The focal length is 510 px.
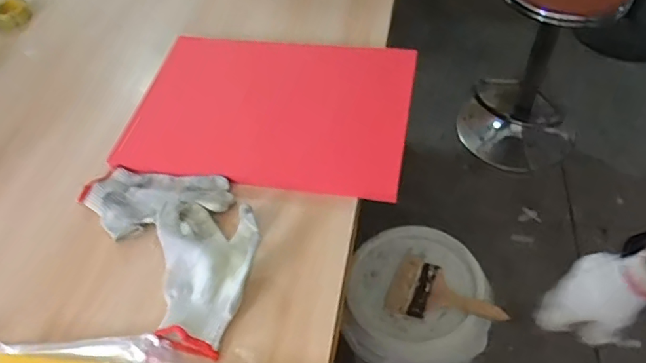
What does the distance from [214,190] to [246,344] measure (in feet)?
0.68

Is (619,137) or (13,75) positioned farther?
(619,137)

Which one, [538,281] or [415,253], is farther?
[538,281]

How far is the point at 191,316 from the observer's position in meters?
0.56

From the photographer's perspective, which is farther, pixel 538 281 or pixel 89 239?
pixel 538 281

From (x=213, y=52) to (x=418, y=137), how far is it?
1050 millimetres

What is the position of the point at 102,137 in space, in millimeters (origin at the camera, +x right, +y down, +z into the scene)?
(-378, -76, 882)

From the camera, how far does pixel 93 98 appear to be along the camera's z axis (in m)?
0.90

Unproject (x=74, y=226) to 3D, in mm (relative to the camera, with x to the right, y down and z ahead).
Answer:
(-308, 56, 638)

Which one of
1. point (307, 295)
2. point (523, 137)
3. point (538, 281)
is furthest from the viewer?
point (523, 137)

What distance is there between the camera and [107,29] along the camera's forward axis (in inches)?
36.73

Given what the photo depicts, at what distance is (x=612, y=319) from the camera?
564 millimetres

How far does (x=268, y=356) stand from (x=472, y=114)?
1.35 metres

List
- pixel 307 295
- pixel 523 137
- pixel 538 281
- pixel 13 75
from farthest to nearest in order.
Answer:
pixel 523 137 → pixel 538 281 → pixel 13 75 → pixel 307 295

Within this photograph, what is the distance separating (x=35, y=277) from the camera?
1.992 feet

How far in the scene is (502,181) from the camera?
61.30 inches

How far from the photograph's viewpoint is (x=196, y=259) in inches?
22.86

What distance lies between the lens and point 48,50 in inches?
34.91

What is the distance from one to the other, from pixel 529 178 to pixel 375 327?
0.89 meters

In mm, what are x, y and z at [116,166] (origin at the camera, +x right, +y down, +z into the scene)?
(-276, -20, 689)

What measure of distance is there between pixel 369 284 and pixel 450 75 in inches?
40.64

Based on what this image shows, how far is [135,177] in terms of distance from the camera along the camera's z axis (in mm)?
673

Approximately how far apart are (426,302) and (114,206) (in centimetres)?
52.4
